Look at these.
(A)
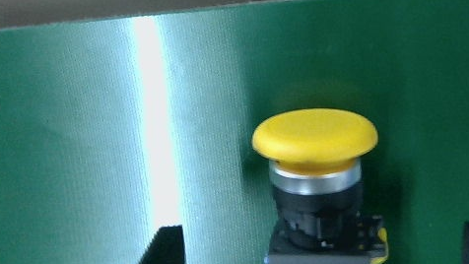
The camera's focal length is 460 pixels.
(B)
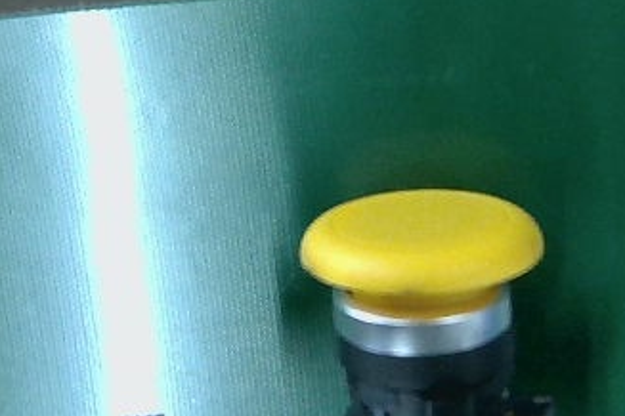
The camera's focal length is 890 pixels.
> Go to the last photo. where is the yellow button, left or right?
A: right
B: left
A
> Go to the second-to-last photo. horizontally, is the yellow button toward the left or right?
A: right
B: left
A
